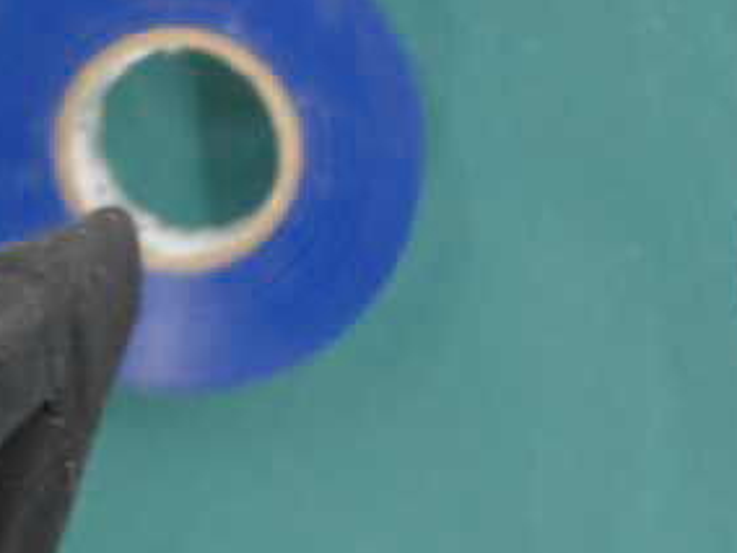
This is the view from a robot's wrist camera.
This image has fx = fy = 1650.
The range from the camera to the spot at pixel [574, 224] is 0.27 metres.
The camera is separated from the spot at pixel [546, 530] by 0.28 metres.
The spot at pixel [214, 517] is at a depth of 0.28 metres.
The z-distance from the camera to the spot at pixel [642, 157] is 0.27 metres.
